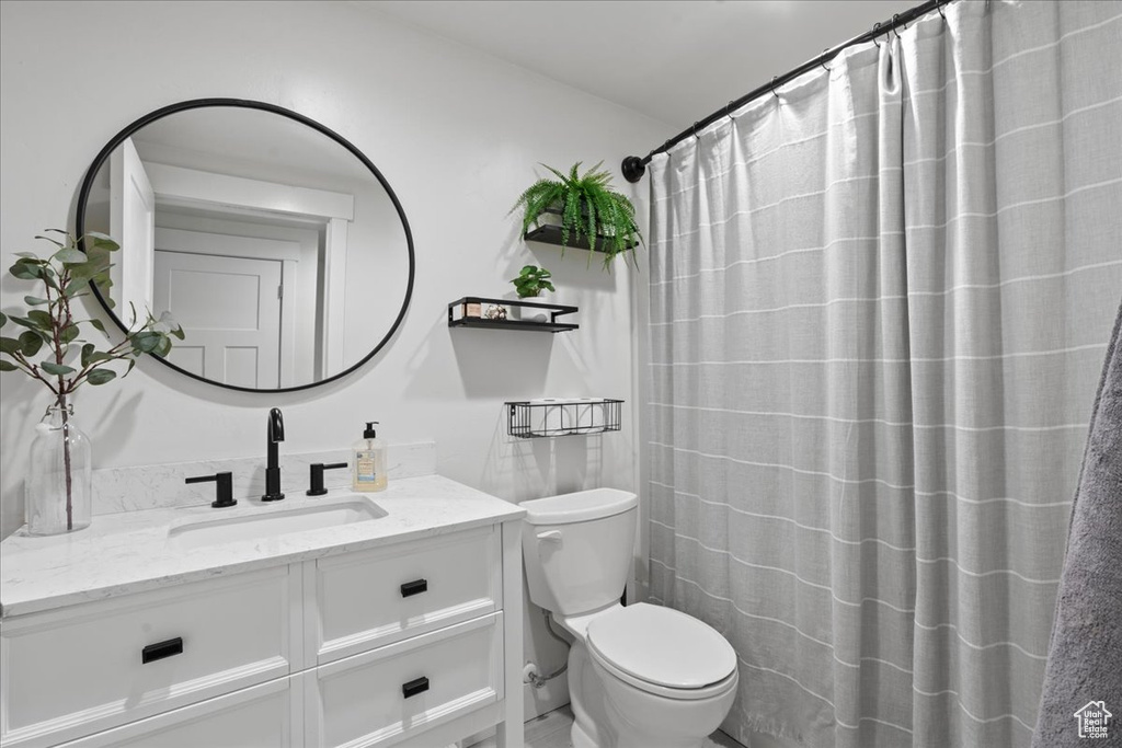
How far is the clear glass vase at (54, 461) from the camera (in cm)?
111.7
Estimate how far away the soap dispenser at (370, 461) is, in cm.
149.1
